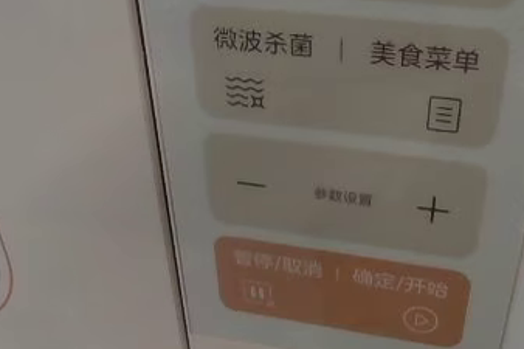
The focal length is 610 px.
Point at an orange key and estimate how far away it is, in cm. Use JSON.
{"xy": [340, 290], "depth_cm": 13.9}
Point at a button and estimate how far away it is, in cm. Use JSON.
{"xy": [278, 279], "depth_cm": 14.2}
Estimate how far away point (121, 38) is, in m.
0.120
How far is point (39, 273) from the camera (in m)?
0.163
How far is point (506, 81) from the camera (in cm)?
10.5
